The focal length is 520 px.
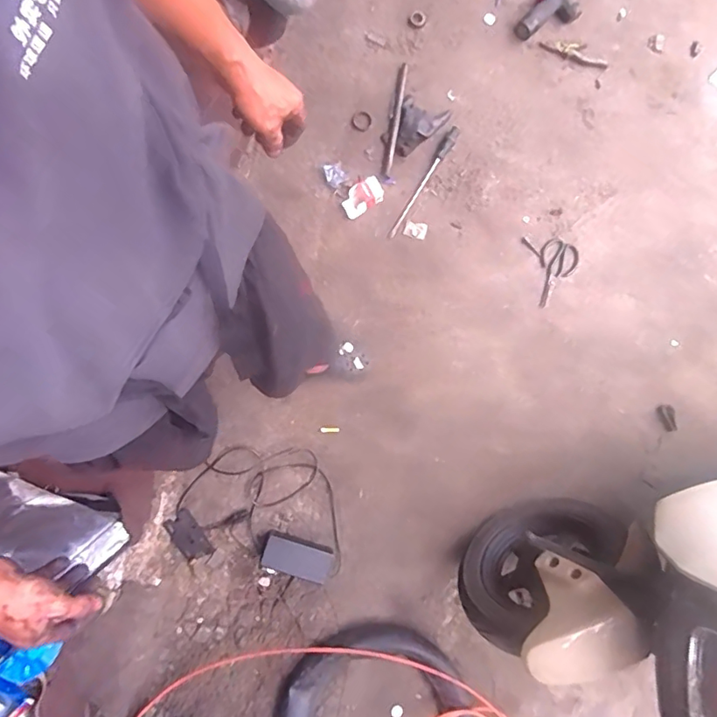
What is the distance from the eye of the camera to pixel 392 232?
1412mm

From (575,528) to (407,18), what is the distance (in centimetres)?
144.4

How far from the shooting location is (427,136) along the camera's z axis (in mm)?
1441

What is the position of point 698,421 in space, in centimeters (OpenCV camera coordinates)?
(90.2, 16.6, 139.2)

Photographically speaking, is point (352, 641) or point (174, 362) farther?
point (352, 641)

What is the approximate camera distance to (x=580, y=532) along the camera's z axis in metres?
1.198

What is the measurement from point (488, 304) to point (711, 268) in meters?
0.634

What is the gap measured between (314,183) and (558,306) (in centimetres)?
73.3

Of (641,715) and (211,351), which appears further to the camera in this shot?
(641,715)

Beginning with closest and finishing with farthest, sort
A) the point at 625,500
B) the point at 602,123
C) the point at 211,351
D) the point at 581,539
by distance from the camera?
1. the point at 211,351
2. the point at 581,539
3. the point at 625,500
4. the point at 602,123

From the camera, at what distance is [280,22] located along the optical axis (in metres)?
1.141

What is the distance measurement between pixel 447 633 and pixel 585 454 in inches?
22.37

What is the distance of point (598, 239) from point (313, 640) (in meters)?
1.274

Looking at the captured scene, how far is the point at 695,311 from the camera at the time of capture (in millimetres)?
1430

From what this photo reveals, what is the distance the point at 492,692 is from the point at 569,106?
1585mm

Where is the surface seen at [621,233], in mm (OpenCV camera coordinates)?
(726, -347, 1449)

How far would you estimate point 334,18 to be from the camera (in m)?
1.442

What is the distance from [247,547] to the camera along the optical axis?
1.293 meters

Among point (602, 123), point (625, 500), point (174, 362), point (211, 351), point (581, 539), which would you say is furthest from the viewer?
point (602, 123)

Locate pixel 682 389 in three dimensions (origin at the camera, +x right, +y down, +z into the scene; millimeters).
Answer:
(869, 83, 1405)

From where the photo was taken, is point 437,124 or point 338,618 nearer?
point 338,618

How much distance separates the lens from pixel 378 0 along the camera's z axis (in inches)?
58.93

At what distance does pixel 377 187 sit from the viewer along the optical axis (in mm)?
1373
